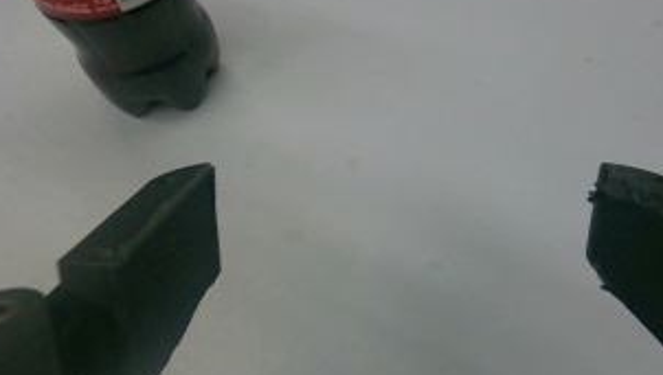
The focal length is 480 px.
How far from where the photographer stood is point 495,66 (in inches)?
9.44

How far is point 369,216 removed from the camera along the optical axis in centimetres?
19.9

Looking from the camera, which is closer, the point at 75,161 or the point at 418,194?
the point at 418,194

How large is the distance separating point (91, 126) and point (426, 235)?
17.2 centimetres

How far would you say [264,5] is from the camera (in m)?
0.284

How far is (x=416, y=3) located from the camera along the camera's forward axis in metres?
0.273

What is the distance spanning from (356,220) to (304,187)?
1.12 inches

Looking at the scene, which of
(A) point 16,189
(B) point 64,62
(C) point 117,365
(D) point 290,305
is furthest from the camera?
(B) point 64,62

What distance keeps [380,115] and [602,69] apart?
11.8cm

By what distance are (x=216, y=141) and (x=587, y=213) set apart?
16.7cm

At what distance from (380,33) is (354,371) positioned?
17.8 cm

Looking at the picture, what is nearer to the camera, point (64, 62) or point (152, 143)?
point (152, 143)

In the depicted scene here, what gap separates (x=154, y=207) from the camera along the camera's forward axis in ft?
0.258

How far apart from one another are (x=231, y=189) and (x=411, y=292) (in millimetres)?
89

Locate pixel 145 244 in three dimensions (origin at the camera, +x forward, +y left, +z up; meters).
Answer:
(0.071, 0.027, -0.008)

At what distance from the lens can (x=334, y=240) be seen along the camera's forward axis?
0.194 meters

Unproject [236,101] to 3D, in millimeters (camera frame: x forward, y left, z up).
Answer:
(242, 48, 43)

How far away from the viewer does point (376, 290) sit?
0.181m

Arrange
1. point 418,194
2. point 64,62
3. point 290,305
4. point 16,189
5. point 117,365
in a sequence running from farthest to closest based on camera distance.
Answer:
point 64,62 > point 16,189 > point 418,194 > point 290,305 > point 117,365

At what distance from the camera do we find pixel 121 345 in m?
0.068

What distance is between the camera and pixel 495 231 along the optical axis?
0.189m

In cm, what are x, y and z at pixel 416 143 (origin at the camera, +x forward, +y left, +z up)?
(21.7, -3.9, 2.0)

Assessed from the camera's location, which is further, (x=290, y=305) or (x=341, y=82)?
(x=341, y=82)
